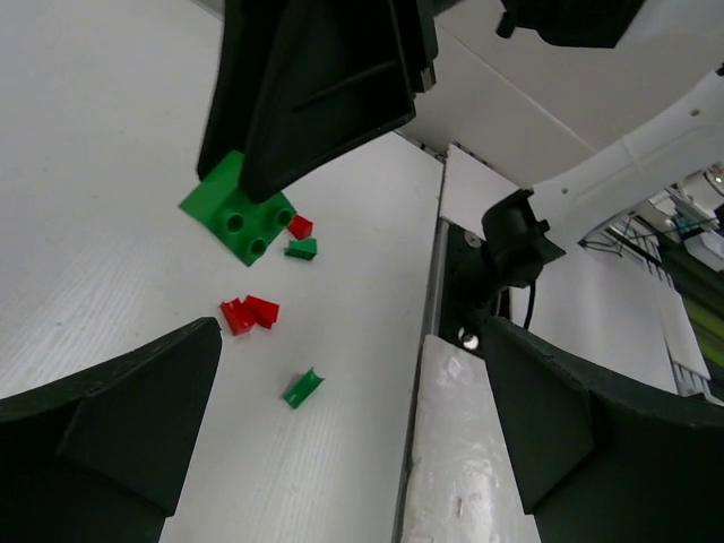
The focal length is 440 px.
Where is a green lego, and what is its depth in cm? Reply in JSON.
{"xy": [244, 225], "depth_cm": 16.6}
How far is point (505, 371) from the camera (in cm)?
12.6
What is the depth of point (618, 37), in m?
0.242
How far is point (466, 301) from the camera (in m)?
0.558
